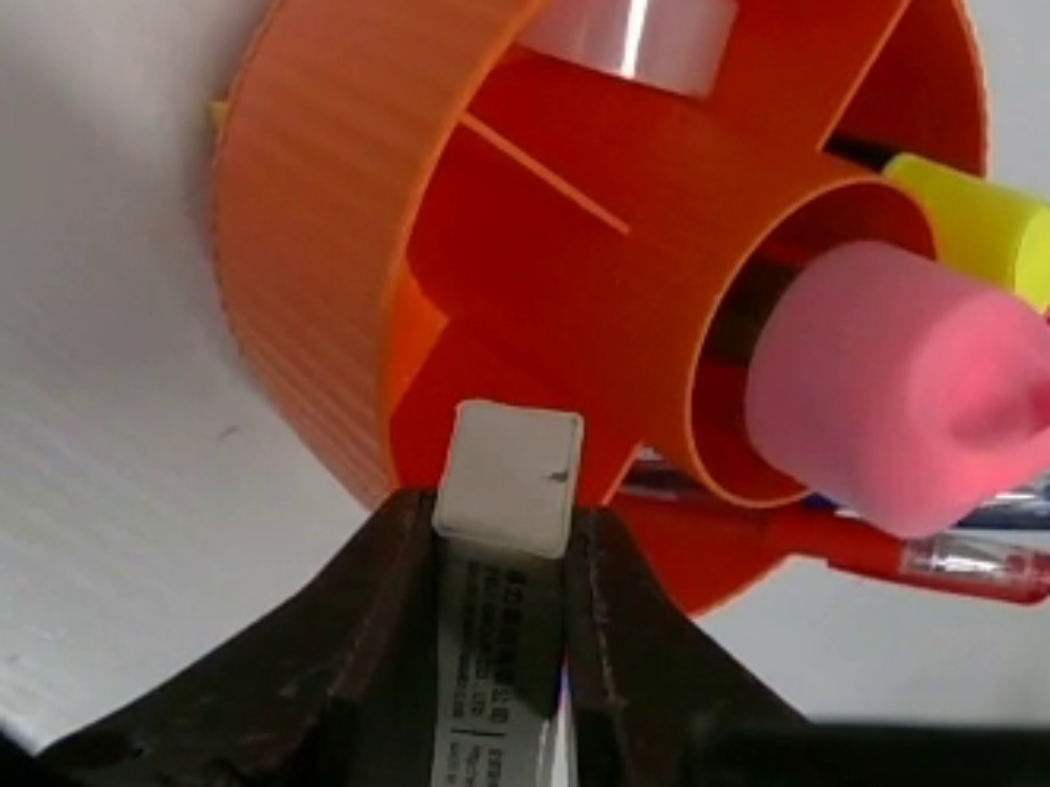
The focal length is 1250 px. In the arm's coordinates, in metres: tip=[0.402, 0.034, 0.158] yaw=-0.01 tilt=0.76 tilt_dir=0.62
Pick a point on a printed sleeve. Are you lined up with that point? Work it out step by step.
Printed sleeve: pixel (502, 687)
Spot straight below the gripper: (94, 204)
Gap right in the picture: about -0.011 m (as if seen from straight overhead; perspective puts the point's pixel right of the landing spot)
Gap up in the picture: about -0.010 m
Picture right, in the arm's axes = (cos(yaw), sin(yaw)) = (cos(-0.01), sin(-0.01)) = (1.000, -0.010)
Picture up, in the arm's axes = (-sin(yaw), cos(yaw)) = (0.010, 1.000)
Move = gap right * picture right + gap up * picture up = -0.011 * (1.000, -0.010) + (-0.010) * (0.010, 1.000) = (-0.011, -0.010) m
Target = tip + move = (0.402, 0.034) + (-0.011, -0.010) = (0.391, 0.024) m
Length of the move = sqrt((-0.011)^2 + (-0.010)^2) = 0.015 m
Lined up (within 0.02 m)? 0.015 < 0.02, so yes
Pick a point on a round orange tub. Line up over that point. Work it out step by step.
Round orange tub: pixel (315, 179)
Spot straight below the gripper: (94, 204)
Gap right in the picture: about 0.016 m
Gap up in the picture: about 0.019 m
Picture right, in the arm's axes = (cos(yaw), sin(yaw)) = (cos(-0.01), sin(-0.01)) = (1.000, -0.010)
Picture up, in the arm's axes = (-sin(yaw), cos(yaw)) = (0.010, 1.000)
Move = gap right * picture right + gap up * picture up = 0.016 * (1.000, -0.010) + 0.019 * (0.010, 1.000) = (0.016, 0.019) m
Target = tip + move = (0.402, 0.034) + (0.016, 0.019) = (0.418, 0.053) m
Length of the move = sqrt(0.016^2 + 0.019^2) = 0.025 m
Lined up to begin with (within 0.02 m)? 0.025 >= 0.02, so no
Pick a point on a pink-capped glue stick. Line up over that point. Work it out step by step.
Pink-capped glue stick: pixel (908, 385)
Spot straight below the gripper: (94, 204)
Gap right in the picture: about 0.066 m
Gap up in the picture: about 0.001 m
Picture right, in the arm's axes = (cos(yaw), sin(yaw)) = (cos(-0.01), sin(-0.01)) = (1.000, -0.010)
Picture up, in the arm's axes = (-sin(yaw), cos(yaw)) = (0.010, 1.000)
Move = gap right * picture right + gap up * picture up = 0.066 * (1.000, -0.010) + 0.001 * (0.010, 1.000) = (0.066, 0.000) m
Target = tip + move = (0.402, 0.034) + (0.066, 0.000) = (0.468, 0.034) m
Length of the move = sqrt(0.066^2 + 0.000^2) = 0.066 m
Lined up to begin with (within 0.02 m)? 0.066 >= 0.02, so no
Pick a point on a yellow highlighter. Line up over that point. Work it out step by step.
Yellow highlighter: pixel (981, 217)
Spot straight below the gripper: (94, 204)
Gap right in the picture: about 0.113 m
Gap up in the picture: about 0.010 m
Picture right, in the arm's axes = (cos(yaw), sin(yaw)) = (cos(-0.01), sin(-0.01)) = (1.000, -0.010)
Picture up, in the arm's axes = (-sin(yaw), cos(yaw)) = (0.010, 1.000)
Move = gap right * picture right + gap up * picture up = 0.113 * (1.000, -0.010) + 0.010 * (0.010, 1.000) = (0.113, 0.009) m
Target = tip + move = (0.402, 0.034) + (0.113, 0.009) = (0.515, 0.043) m
Length of the move = sqrt(0.113^2 + 0.009^2) = 0.113 m
Lined up to begin with (within 0.02 m)? 0.113 >= 0.02, so no
